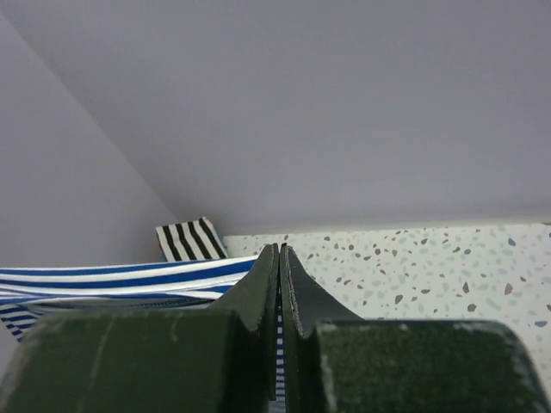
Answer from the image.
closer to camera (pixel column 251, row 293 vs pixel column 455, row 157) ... pixel column 251, row 293
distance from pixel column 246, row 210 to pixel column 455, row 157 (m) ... 0.581
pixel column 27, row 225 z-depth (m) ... 0.760
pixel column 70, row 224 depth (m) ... 0.845
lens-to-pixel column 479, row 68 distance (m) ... 0.561
